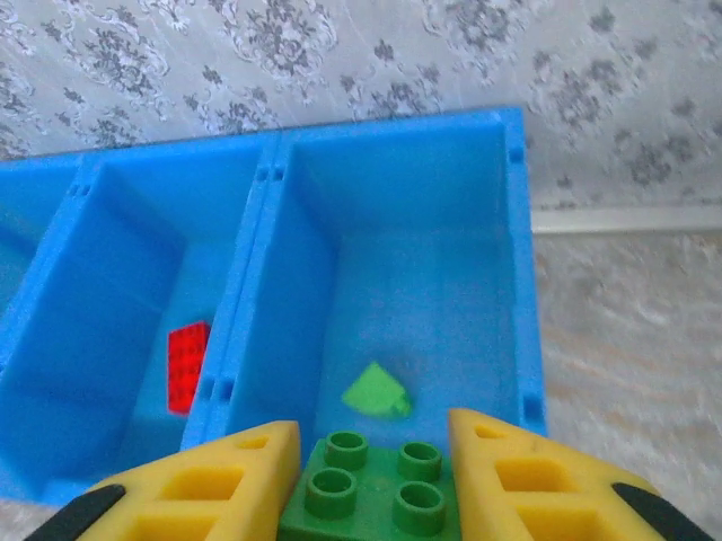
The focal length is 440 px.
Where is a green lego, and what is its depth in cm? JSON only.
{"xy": [375, 395], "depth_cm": 27.5}
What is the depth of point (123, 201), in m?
0.341
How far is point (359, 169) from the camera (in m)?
0.300
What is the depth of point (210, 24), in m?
0.256
